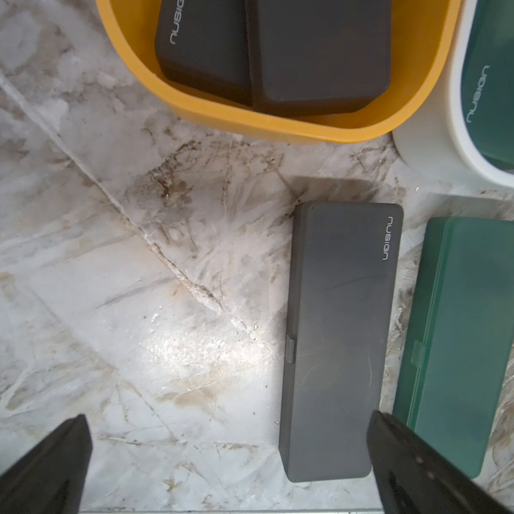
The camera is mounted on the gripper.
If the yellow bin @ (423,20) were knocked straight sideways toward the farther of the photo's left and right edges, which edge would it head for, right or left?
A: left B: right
A: left
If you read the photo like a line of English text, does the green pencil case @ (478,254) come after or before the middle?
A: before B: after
B: after
